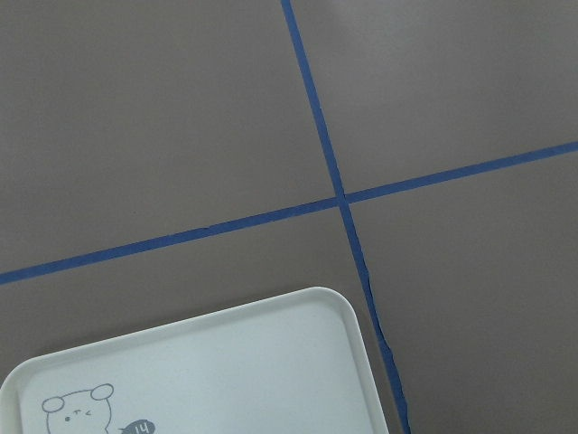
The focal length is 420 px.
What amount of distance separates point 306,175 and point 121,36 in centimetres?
24.6

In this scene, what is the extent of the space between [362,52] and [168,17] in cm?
21.1

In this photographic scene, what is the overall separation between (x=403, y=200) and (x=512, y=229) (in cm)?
11.0

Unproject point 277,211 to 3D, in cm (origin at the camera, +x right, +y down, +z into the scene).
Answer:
(-1.1, -0.8, 40.5)

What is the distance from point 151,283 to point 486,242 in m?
0.320

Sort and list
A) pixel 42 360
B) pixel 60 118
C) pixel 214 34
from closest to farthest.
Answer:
1. pixel 42 360
2. pixel 60 118
3. pixel 214 34

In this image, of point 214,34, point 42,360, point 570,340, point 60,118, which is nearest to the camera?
point 42,360

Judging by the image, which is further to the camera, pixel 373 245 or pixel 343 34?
pixel 343 34

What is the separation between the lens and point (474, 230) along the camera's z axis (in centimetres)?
40.9

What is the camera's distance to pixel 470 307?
39.2 centimetres

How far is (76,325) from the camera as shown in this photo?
1.221 feet

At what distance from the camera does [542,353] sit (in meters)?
0.384

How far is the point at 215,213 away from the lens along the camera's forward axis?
401 mm

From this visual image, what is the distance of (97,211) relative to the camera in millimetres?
397

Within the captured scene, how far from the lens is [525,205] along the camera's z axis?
0.418 m

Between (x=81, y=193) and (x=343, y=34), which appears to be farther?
(x=343, y=34)

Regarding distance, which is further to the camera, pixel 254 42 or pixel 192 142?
pixel 254 42

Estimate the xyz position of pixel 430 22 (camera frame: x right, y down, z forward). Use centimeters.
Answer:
(15.5, -21.8, 46.3)

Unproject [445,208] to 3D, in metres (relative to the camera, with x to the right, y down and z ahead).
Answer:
(0.154, -0.011, 0.413)

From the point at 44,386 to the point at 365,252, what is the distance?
1.003 ft

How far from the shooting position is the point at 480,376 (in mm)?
378

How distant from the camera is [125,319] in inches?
14.77

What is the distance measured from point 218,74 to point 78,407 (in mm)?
337
